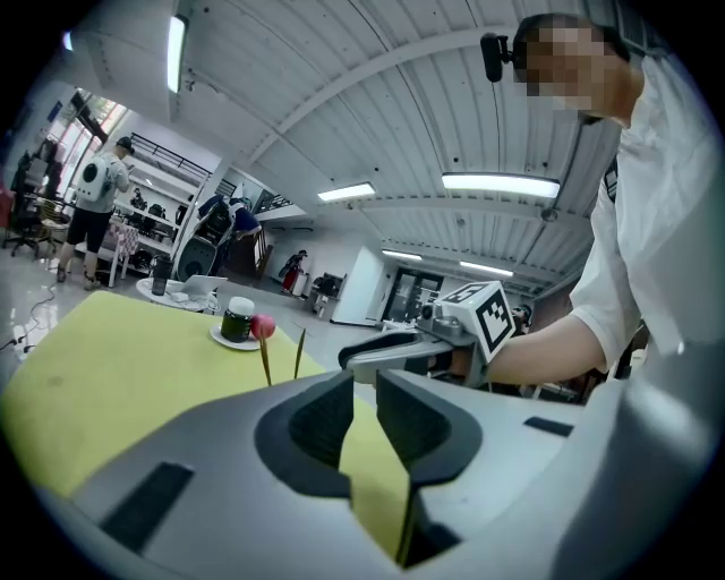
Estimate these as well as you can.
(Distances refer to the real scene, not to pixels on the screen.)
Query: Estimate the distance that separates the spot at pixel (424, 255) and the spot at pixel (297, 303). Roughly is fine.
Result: ~3.2 m
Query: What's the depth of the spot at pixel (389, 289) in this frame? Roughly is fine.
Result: That's 4.6 m.
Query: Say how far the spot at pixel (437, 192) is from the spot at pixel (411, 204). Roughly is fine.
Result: Somewhere around 0.4 m.
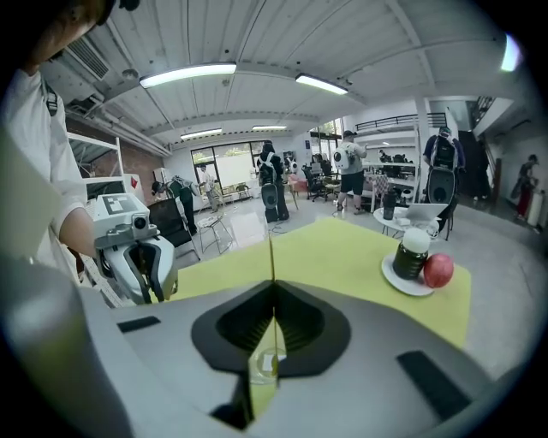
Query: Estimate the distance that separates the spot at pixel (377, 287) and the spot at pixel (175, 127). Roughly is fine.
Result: ~4.3 m
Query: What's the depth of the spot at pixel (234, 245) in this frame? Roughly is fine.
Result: That's 2.0 m.
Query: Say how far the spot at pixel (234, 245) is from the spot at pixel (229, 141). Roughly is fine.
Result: Somewhere around 4.0 m.
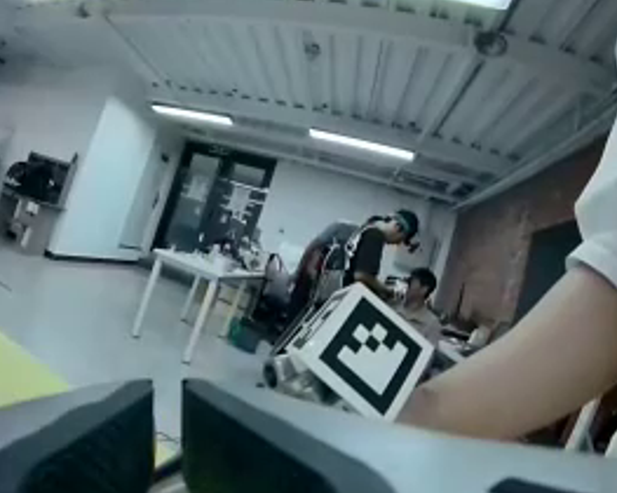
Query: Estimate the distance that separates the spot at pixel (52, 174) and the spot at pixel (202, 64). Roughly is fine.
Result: ~2.0 m
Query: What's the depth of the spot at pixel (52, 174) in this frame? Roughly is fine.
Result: That's 3.0 m.
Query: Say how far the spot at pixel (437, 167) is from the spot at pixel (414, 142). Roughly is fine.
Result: Somewhere around 0.6 m.
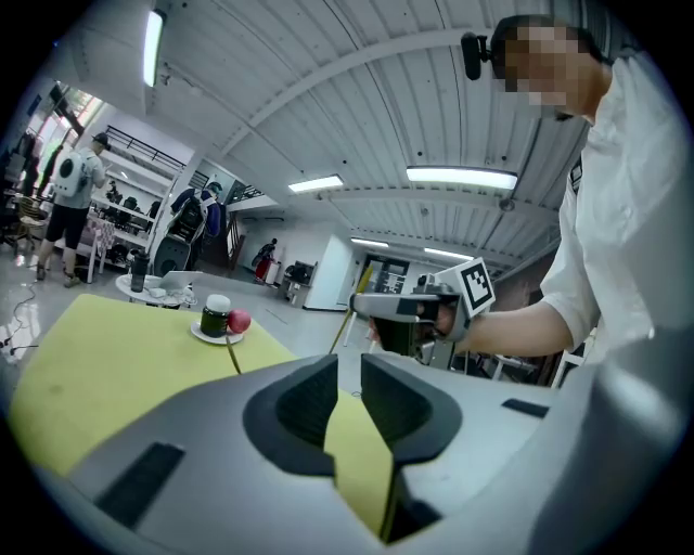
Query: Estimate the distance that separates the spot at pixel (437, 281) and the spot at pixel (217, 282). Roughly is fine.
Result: ~3.9 m
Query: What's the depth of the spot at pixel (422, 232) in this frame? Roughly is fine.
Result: That's 3.3 m.
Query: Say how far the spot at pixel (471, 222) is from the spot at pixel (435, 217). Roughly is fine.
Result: Somewhere around 0.6 m.
